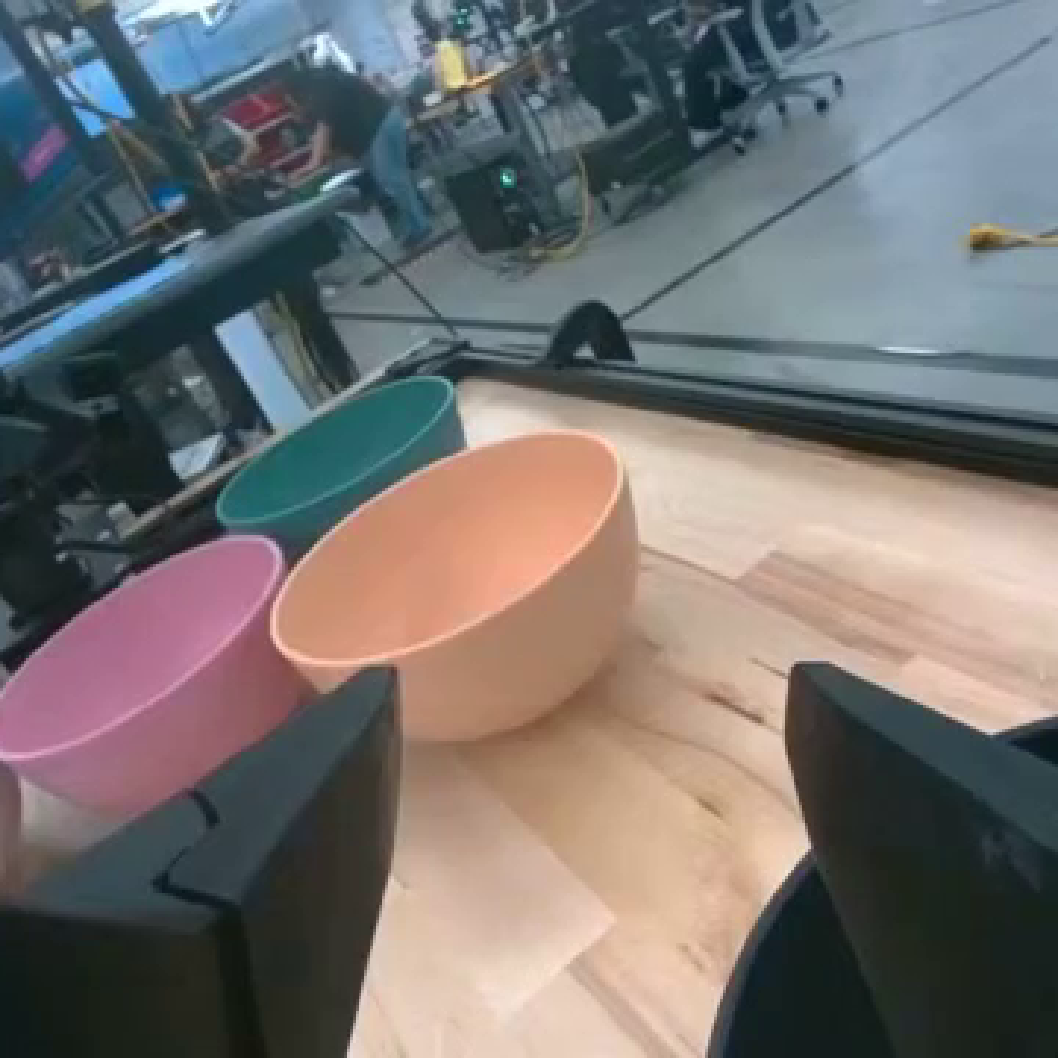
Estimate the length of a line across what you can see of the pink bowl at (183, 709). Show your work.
Physical size: about 11.5 cm
Opposite edges: (22, 774), (269, 610)
Size in pixels = sqrt((269 - 22)^2 + (774 - 610)^2) = 296 px
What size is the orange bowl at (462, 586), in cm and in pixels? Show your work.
Physical size: about 12.7 cm
Opposite edges: (310, 678), (634, 516)
Size in pixels = sqrt((634 - 310)^2 + (678 - 516)^2) = 362 px
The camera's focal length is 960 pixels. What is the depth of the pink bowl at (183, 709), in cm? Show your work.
Depth = focal length * physical size / size in pixels = 960 * 11.5 / 296 = 37.3 cm
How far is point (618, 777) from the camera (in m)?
0.330
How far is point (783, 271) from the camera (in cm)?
301.2
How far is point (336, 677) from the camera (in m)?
0.332
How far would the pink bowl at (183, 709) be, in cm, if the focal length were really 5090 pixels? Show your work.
Depth = focal length * physical size / size in pixels = 5090 * 11.5 / 296 = 197.8 cm
